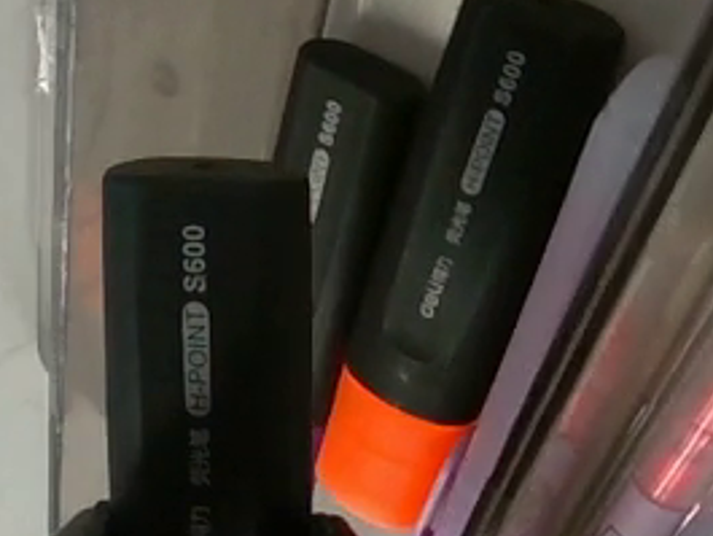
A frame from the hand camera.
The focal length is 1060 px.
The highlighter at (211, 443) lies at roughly 12.4 centimetres from the camera.
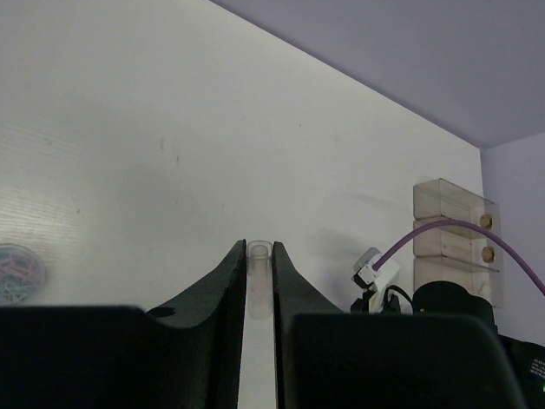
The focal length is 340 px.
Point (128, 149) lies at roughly 41.4 centimetres from the camera.
